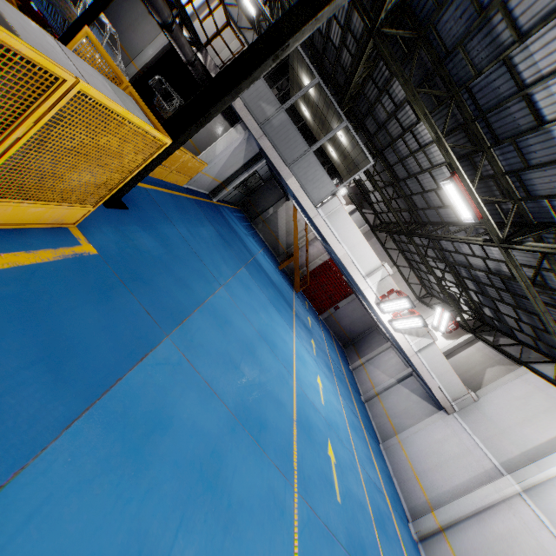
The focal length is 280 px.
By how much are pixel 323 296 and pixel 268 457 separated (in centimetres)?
2041

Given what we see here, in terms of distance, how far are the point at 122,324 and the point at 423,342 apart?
12.9m

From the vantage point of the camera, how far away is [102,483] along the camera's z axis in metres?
2.82

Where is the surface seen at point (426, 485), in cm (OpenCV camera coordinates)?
(626, 870, 1167)

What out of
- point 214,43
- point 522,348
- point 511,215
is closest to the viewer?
point 511,215

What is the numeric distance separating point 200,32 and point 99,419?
28.0 m

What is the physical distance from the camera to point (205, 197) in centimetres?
1498

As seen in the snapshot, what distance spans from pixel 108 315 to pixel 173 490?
8.34 feet

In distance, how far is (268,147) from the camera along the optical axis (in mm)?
11680

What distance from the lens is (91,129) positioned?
3.15 meters

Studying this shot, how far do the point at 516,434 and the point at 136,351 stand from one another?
47.9 ft

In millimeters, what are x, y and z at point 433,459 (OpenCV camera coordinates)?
(6950, 8073, 12391)

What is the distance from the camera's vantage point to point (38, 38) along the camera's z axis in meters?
2.42

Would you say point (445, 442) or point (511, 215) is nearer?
point (511, 215)

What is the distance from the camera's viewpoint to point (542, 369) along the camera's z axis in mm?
12773

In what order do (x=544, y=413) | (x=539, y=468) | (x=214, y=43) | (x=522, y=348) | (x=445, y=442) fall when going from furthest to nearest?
(x=214, y=43) > (x=522, y=348) > (x=445, y=442) > (x=544, y=413) > (x=539, y=468)

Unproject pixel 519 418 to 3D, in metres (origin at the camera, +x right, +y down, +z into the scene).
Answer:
(10.09, 5.87, 11.63)

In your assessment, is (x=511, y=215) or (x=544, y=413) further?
(x=544, y=413)

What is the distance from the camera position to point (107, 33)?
31.4 ft

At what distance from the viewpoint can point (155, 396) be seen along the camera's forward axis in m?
4.07

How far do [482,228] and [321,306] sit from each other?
1551cm

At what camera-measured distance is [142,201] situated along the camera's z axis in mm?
7738

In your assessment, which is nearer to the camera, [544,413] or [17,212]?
[17,212]
